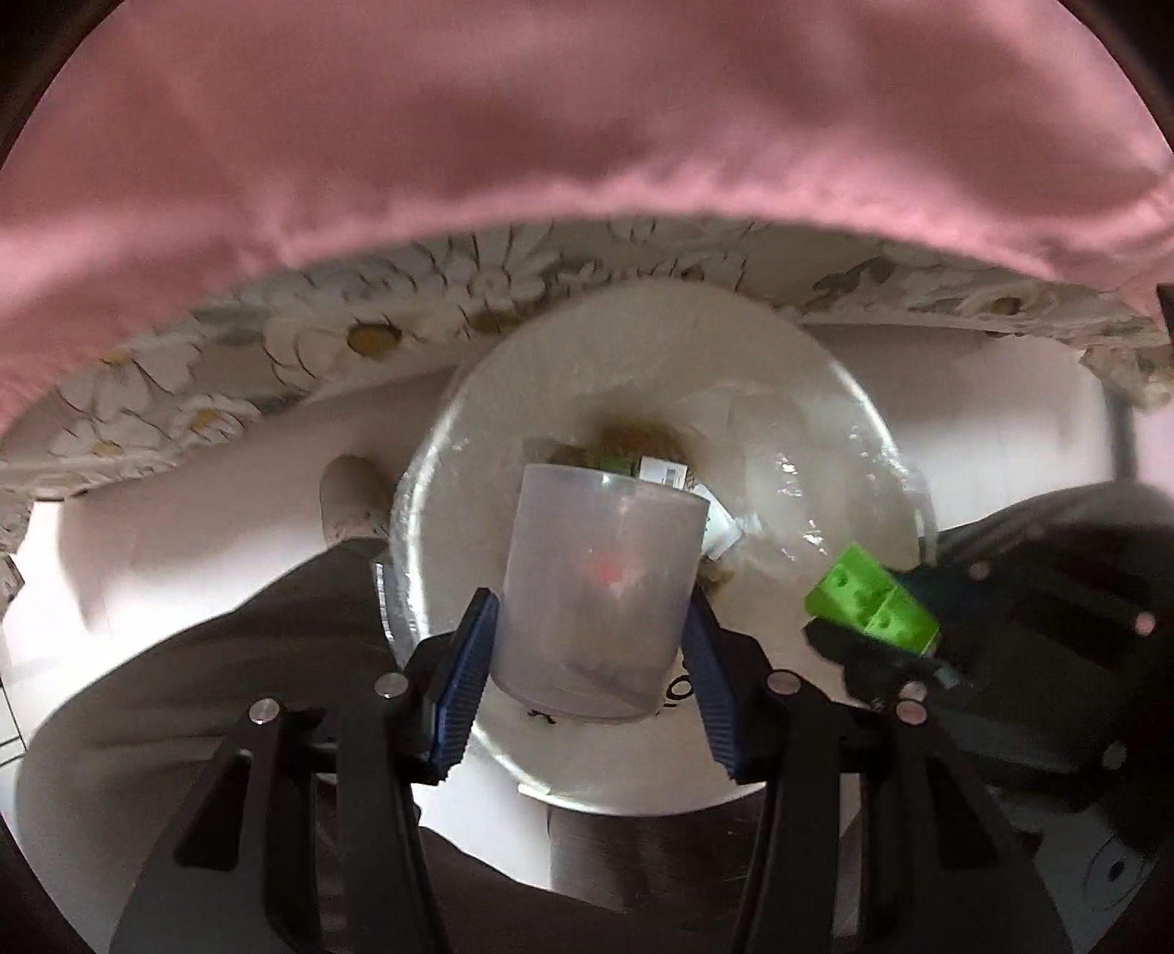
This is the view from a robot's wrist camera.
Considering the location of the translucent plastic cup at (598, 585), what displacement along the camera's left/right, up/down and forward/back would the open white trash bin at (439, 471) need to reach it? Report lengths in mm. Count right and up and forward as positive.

62, -28, -77

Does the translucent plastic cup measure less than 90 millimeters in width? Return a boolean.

True

